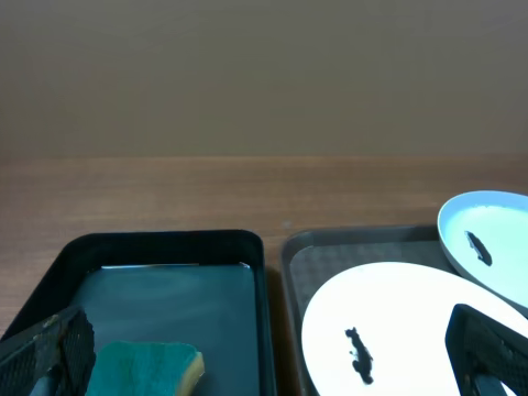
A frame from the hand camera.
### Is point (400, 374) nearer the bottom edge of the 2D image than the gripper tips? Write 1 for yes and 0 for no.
1.

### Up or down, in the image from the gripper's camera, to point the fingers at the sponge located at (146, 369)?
Down.

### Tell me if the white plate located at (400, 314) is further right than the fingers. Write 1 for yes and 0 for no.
1

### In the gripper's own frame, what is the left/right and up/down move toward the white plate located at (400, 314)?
Right 4.5 in, down 6.1 in.

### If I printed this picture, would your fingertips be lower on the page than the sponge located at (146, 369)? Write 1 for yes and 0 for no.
0.

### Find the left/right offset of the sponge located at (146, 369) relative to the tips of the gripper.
Left 3.1 in.

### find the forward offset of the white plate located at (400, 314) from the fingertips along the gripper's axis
About 6.5 in.

